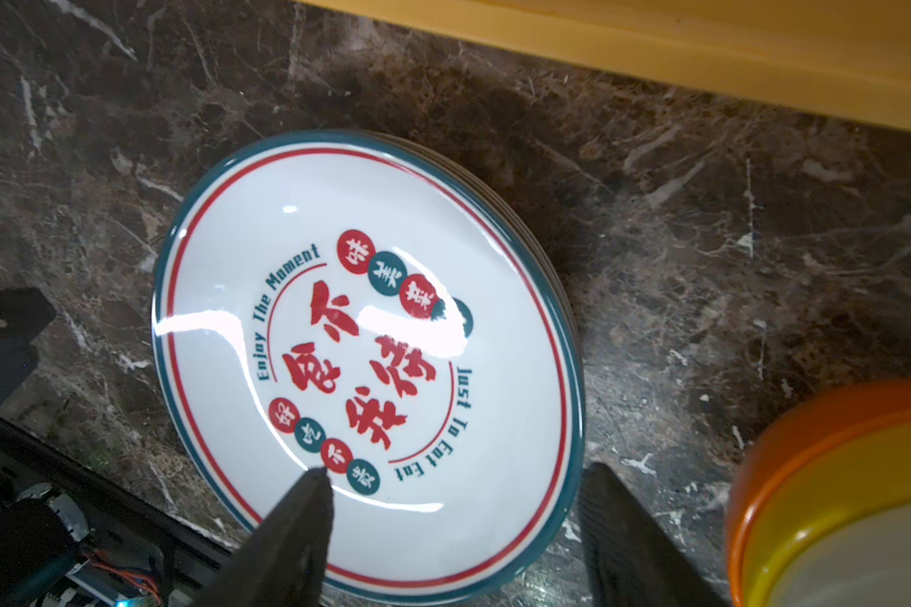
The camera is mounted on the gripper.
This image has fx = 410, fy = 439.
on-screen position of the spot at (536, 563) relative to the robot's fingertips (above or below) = below
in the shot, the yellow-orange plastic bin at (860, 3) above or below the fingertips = above
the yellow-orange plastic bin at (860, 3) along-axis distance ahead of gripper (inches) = 3
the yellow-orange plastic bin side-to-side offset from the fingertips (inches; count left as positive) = -5
